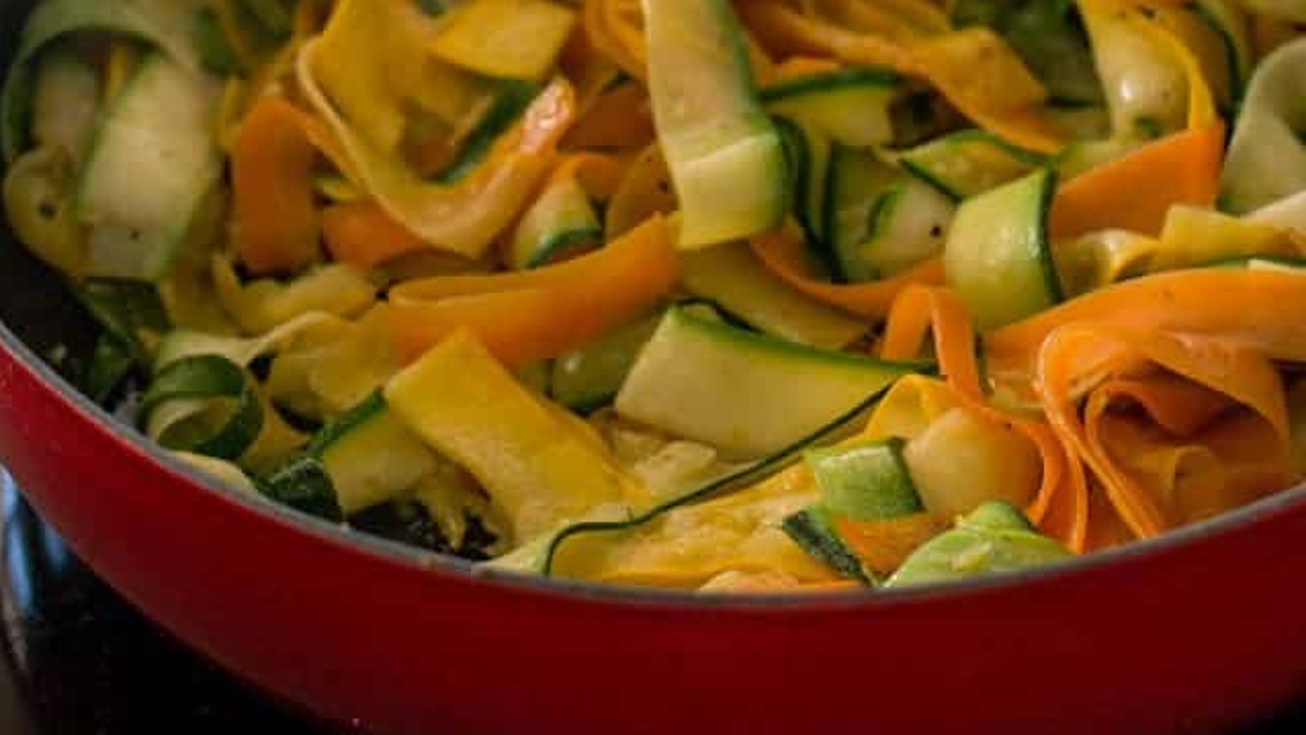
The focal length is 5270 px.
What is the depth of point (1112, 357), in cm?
94.9
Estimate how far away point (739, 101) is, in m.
1.025
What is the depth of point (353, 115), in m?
1.038
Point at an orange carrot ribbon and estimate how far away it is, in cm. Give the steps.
Location: (541, 297)
Endpoints: (392, 332), (678, 269)
Size in the image = sqrt((678 - 392)^2 + (332 - 269)^2) = 293 px
Physical size: about 5.6 cm
Depth = focal length * physical size / size in the image = 5270 * 5.6 / 293 = 100.7 cm
